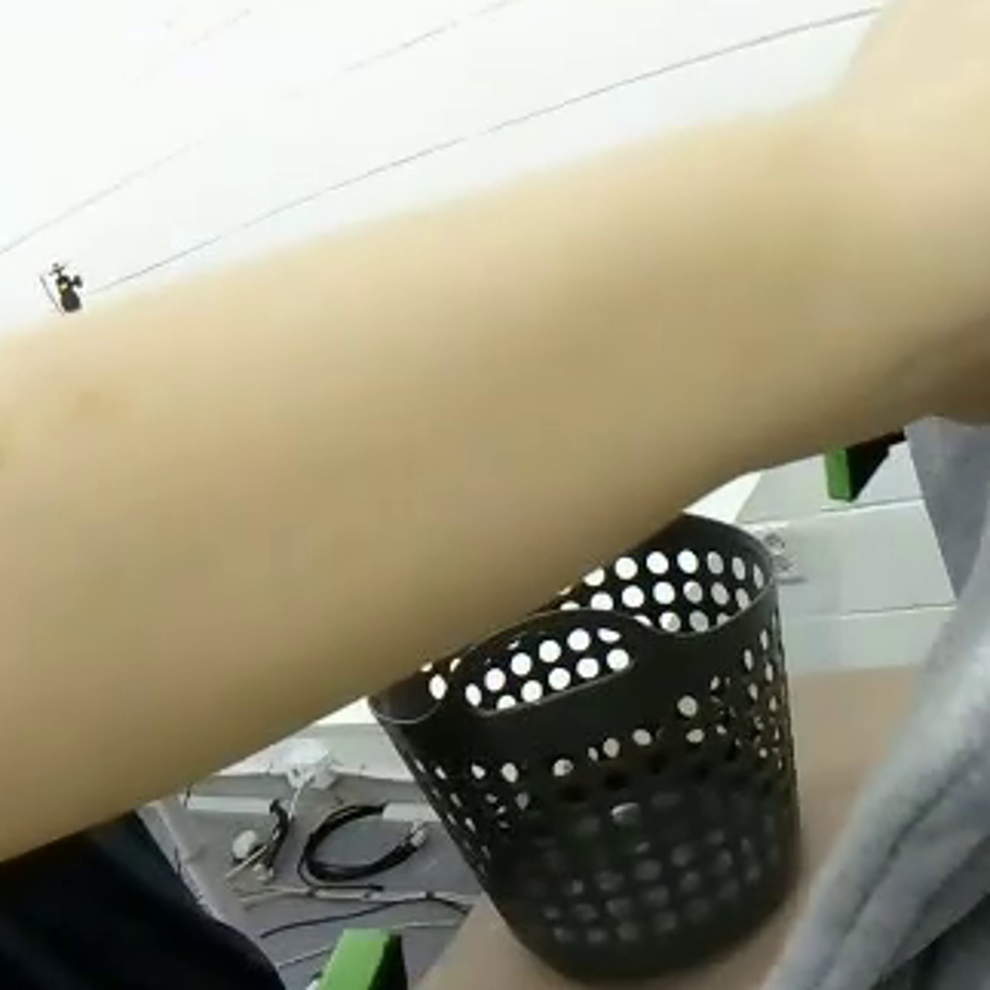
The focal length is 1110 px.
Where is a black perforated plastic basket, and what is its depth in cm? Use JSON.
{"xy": [599, 755], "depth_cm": 51.9}
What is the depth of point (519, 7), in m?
1.559
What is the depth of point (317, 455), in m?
0.143
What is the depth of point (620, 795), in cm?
53.1
